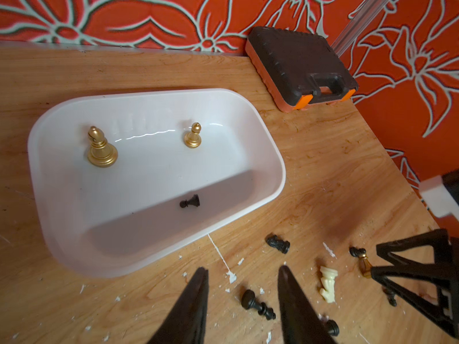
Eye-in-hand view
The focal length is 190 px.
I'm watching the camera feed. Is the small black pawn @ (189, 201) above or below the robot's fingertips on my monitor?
In the picture, the small black pawn @ (189, 201) is above the robot's fingertips.
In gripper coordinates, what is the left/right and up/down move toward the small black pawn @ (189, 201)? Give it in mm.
The gripper should go 67 millimeters left and 62 millimeters down.
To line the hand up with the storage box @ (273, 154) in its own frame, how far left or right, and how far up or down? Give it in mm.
The sideways and vertical offset from the gripper's axis to the storage box @ (273, 154) is 44 millimeters right and 21 millimeters down.
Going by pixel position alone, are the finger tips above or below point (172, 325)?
The finger tips appear above point (172, 325) in the picture.
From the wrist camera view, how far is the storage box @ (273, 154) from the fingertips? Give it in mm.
Something like 194 millimeters.
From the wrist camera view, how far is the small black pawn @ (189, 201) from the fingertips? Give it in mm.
Something like 168 millimeters.
